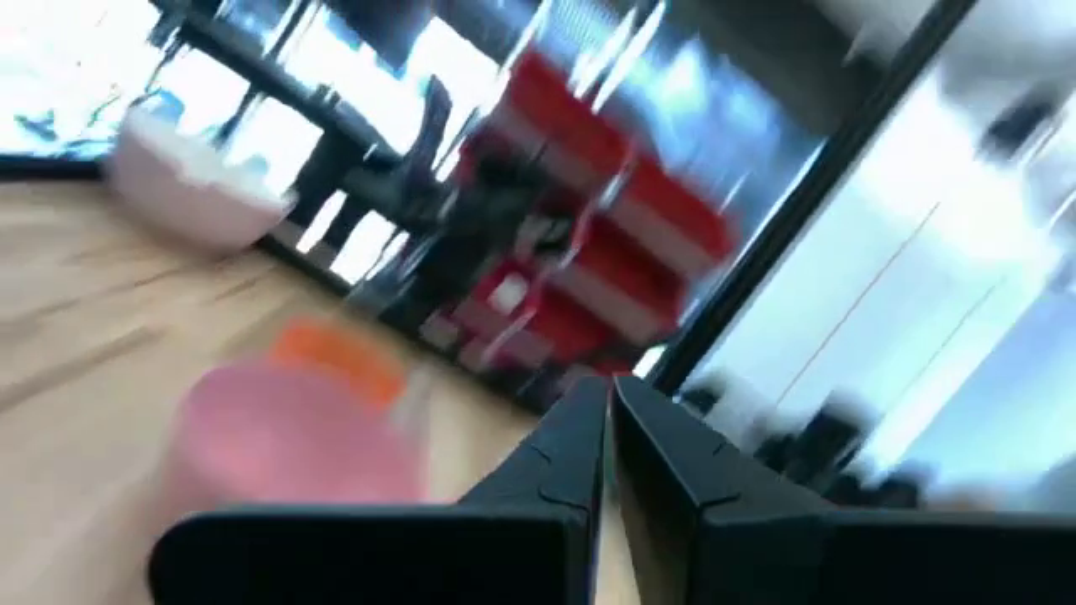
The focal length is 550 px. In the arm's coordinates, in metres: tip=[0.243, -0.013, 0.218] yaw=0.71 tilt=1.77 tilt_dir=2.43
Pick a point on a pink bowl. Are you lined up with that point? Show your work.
Pink bowl: pixel (278, 442)
Where the gripper would land if it went straight down: below the picture
Offset right in the picture ≈ -0.098 m
Offset up in the picture ≈ 0.245 m
Picture right, in the arm's axes = (cos(yaw), sin(yaw)) = (cos(0.71), sin(0.71)) = (0.758, 0.652)
Picture up, in the arm's axes = (-sin(yaw), cos(yaw)) = (-0.652, 0.758)
Move = offset right × picture right + offset up × picture up = -0.098 × (0.758, 0.652) + 0.245 × (-0.652, 0.758) = (-0.234, 0.122) m
Goal = tip + move = (0.243, -0.013) + (-0.234, 0.122) = (0.009, 0.109) m
Length of the move = √((-0.234)² + 0.122²) = 0.264 m
Lined up (within 0.02 m)? 0.264 ≥ 0.02, so no
